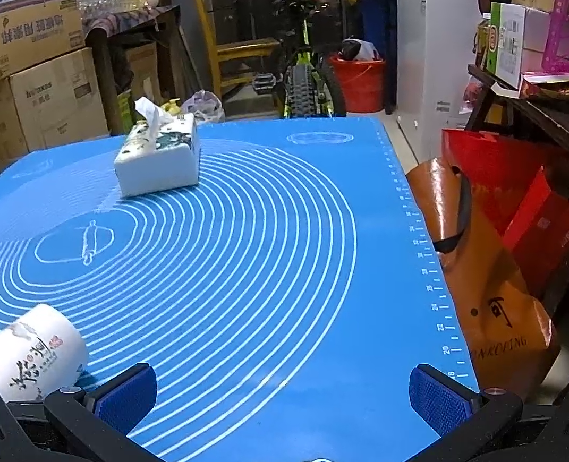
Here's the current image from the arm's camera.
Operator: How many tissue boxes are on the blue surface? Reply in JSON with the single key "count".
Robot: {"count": 1}
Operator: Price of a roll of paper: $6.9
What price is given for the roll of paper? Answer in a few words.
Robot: $6.9
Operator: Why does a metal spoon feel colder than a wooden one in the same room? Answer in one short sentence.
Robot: Metal conducts heat away from your hand faster than wood does.
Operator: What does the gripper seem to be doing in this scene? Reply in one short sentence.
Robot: It seems to be getting ready to handle the items lying on the blue mat.
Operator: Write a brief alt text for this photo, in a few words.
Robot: Gripper view over a blue patterned mat in a cluttered room
Operator: Which of point column 239, row 112 or the orange bag at column 486, row 274 is the shorter distance from the camera?
Robot: Looks like the orange bag at column 486, row 274.
